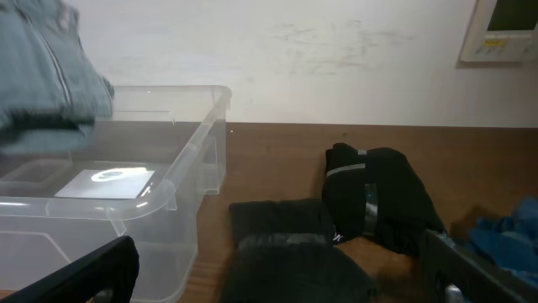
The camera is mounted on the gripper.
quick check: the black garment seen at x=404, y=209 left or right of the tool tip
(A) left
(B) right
(B)

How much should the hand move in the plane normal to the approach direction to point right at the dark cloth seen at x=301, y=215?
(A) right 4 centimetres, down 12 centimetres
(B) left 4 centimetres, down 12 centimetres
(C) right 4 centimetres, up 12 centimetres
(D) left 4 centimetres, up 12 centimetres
(A)

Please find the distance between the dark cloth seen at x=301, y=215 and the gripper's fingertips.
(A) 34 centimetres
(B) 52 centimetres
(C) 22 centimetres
(C)

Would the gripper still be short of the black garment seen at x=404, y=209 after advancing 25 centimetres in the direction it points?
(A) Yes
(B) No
(B)

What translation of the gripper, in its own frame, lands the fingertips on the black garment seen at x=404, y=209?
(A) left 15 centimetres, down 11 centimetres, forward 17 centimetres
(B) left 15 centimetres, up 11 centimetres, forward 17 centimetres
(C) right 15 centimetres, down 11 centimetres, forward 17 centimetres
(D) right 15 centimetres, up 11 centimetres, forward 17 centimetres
(C)

